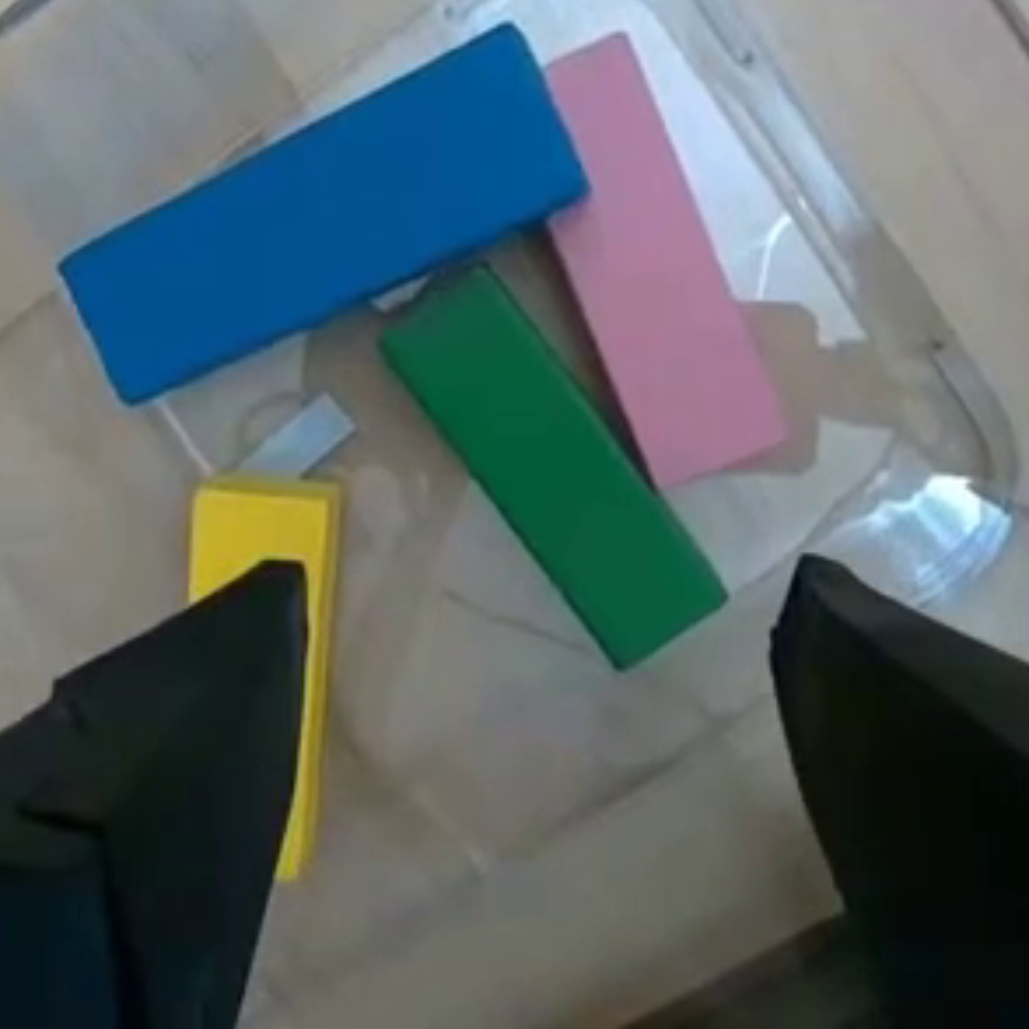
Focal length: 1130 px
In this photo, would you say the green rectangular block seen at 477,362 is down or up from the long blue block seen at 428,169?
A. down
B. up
A
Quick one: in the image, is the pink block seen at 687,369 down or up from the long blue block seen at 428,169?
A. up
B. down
B
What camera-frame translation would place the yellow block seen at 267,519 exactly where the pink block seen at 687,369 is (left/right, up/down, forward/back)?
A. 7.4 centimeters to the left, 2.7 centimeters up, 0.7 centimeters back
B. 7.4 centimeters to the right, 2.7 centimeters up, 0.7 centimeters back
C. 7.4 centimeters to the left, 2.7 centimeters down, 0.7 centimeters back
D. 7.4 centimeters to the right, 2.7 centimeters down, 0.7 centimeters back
B
